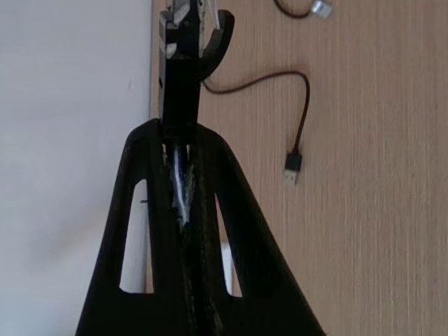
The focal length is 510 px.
how far away is the USB lead @ <293, 168> from the camera in this shot
Answer: Relative to the camera, the USB lead @ <293, 168> sits at a depth of 50.6 centimeters.
Can you estimate how far pixel <26, 116> is from the USB lead @ <293, 168>?
Answer: Between the USB lead @ <293, 168> and pixel <26, 116>, the distance is 26.1 centimeters.
Say the depth of pixel <57, 253>.
Answer: In this image, the depth of pixel <57, 253> is roughly 50.5 centimeters.
If I'm looking through this camera, how far away is pixel <19, 180>?
Answer: Looking through the camera, pixel <19, 180> is about 47.4 centimeters away.
Camera-to-pixel <396, 26> range?
Answer: The range from the camera to pixel <396, 26> is 46.1 centimeters.
Between pixel <317, 197> and pixel <70, 125>, how far is it?
Answer: The distance from pixel <70, 125> to pixel <317, 197> is 25.6 centimeters.
Estimate the distance from the camera to pixel <317, 197>.
Answer: Relative to the camera, pixel <317, 197> sits at a depth of 49.3 centimeters.
In this picture, how far from the camera is pixel <26, 31>?
Answer: The estimated depth of pixel <26, 31> from the camera is 48.7 centimeters.
